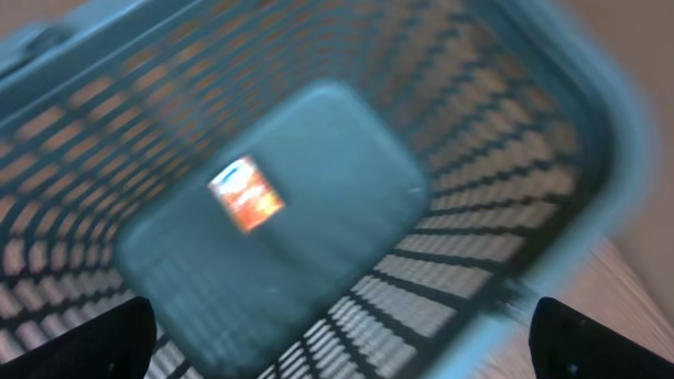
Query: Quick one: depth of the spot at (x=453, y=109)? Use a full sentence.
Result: Along the camera's viewing axis, the spot at (x=453, y=109) is 34.5 cm out.
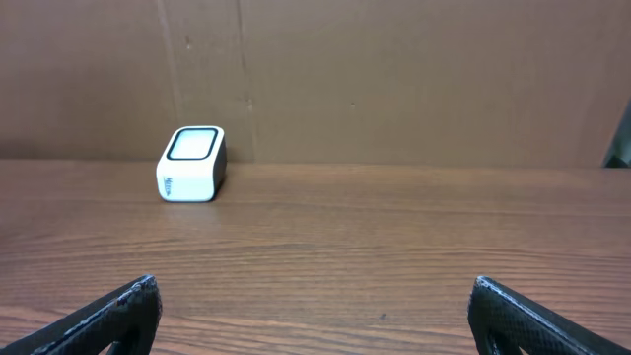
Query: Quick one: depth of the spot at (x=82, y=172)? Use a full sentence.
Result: Along the camera's viewing axis, the spot at (x=82, y=172) is 62.5 cm out.
